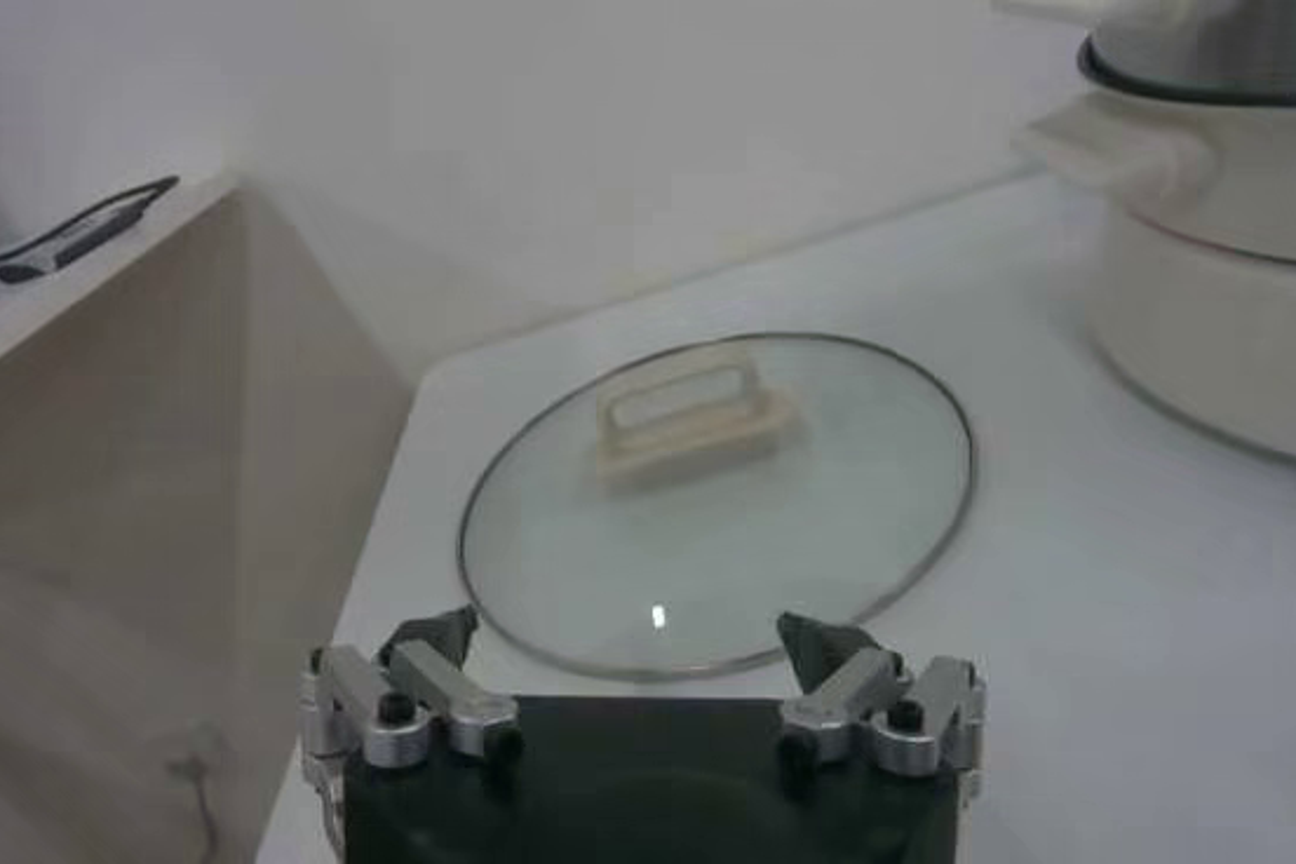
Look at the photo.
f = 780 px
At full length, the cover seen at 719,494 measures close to 269 mm.
